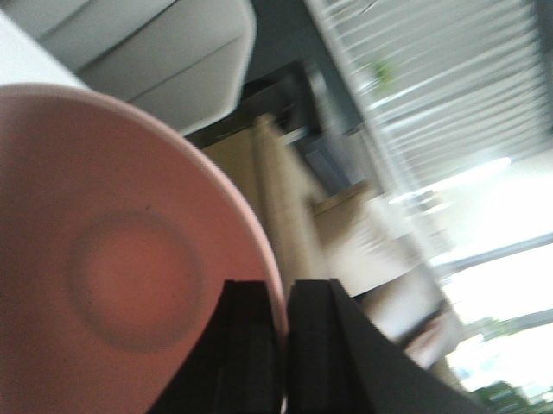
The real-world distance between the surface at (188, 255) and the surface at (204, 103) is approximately 93.1 centimeters.
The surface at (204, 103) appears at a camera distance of 104.6 centimeters.
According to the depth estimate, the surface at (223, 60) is 103.3 centimeters from the camera.
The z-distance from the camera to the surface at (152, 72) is 103.4 centimeters.
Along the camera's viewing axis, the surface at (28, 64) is 49.7 centimeters out.
